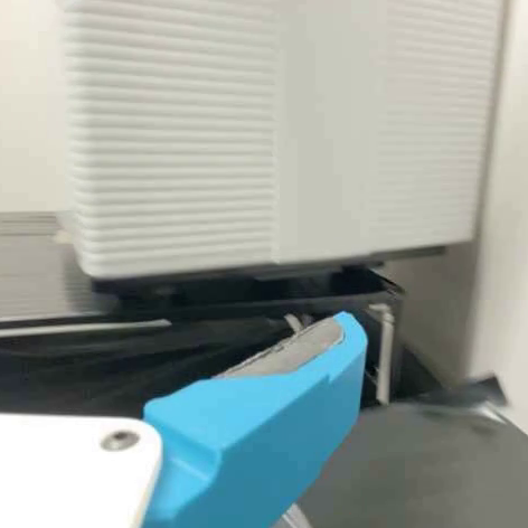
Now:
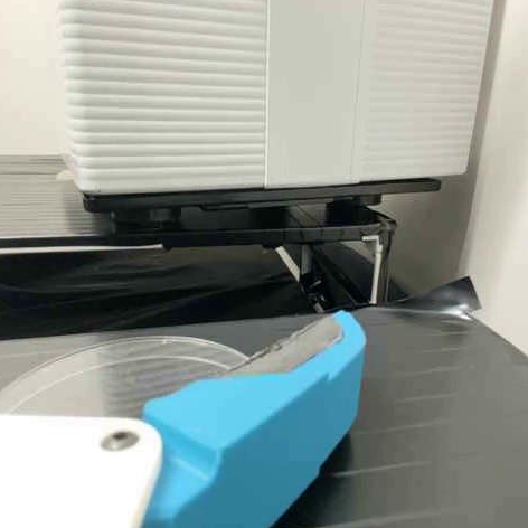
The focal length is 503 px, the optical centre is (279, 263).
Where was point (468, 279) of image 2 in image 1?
[494, 376]
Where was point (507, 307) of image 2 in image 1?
[521, 376]
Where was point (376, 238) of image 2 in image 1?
[384, 307]
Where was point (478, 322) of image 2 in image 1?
[508, 423]
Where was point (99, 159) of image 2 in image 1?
[105, 244]
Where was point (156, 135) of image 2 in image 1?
[163, 218]
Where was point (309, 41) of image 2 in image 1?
[316, 121]
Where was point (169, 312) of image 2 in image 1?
[169, 376]
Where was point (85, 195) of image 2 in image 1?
[92, 280]
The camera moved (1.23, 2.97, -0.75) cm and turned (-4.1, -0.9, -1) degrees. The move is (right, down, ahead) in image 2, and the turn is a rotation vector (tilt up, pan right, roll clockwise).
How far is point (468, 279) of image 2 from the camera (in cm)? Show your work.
Same point in image 1: (494, 376)
Lens distortion: small
With the camera's turn undone = (494, 376) rotated by (4.1, 0.9, 1) degrees = (499, 343)
Shift in y = 343 - 279 = 64 px
Pixels from centre = 343 - 263 = 80 px
Depth = (focal length * move down - pixels from centre * move ahead) / shift = (503 * 2.97 - 80 * (-0.75)) / 64 = (1493.91 - (-60)) / 64 = 1553.91 / 64 = 24.3 cm
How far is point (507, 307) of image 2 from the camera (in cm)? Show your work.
Same point in image 1: (521, 376)
Lens distortion: small
With the camera's turn undone = (521, 376) rotated by (4.1, 0.9, 1) degrees = (526, 344)
Shift in y = 344 - 307 = 37 px
Pixels from centre = 344 - 263 = 81 px
Depth = (focal length * move down - pixels from centre * move ahead) / shift = (503 * 2.97 - 81 * (-0.75)) / 37 = (1493.91 - (-60.75)) / 37 = 1554.66 / 37 = 42.0 cm
